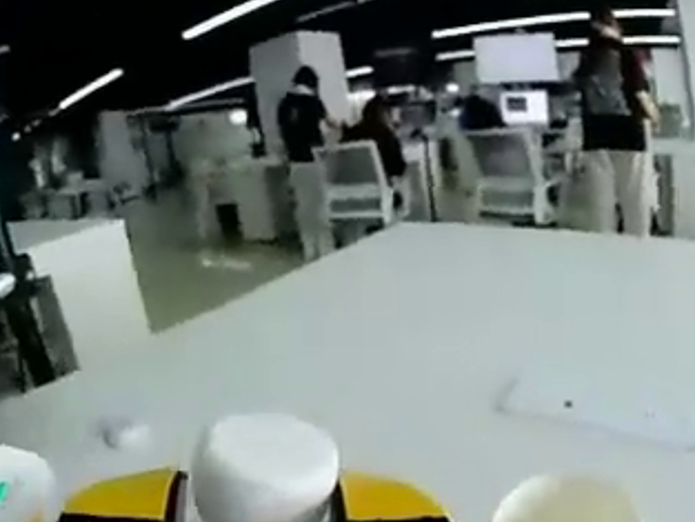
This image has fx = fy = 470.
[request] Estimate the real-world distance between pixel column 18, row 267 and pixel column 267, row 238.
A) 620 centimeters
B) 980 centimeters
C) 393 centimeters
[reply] C) 393 centimeters
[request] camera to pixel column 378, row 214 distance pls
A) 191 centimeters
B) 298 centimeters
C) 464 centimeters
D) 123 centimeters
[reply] B) 298 centimeters
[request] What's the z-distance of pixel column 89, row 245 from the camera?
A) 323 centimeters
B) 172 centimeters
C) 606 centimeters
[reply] B) 172 centimeters
